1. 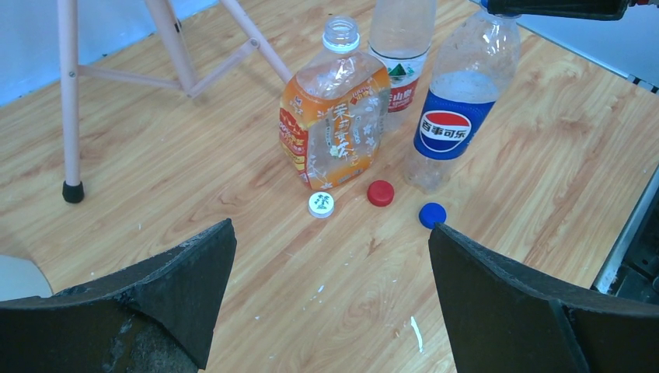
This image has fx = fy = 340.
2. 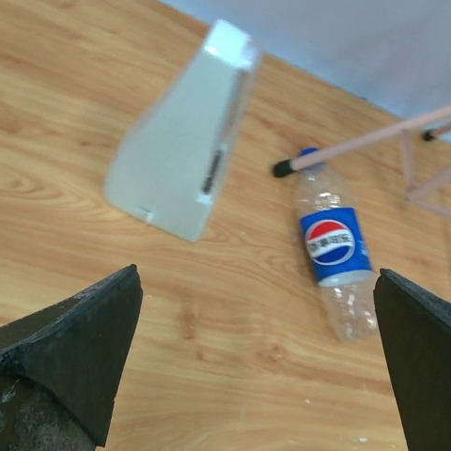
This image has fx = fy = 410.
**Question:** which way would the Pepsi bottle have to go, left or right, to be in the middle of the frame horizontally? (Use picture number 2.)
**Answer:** Left.

